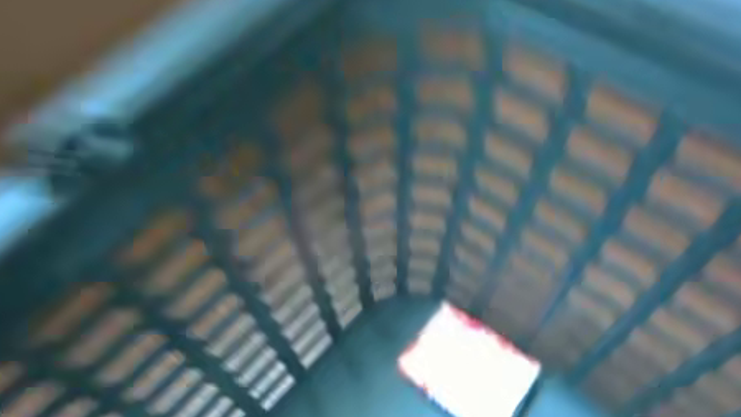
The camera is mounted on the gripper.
Input: Set the gripper width for the red-and-white packet: how wide is it? Answer in inches. Answer in JSON.
Output: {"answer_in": 3.0}
Input: How far does the red-and-white packet lie from the point of view of this shot? Answer in inches. Answer in JSON.
Output: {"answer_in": 13.2}
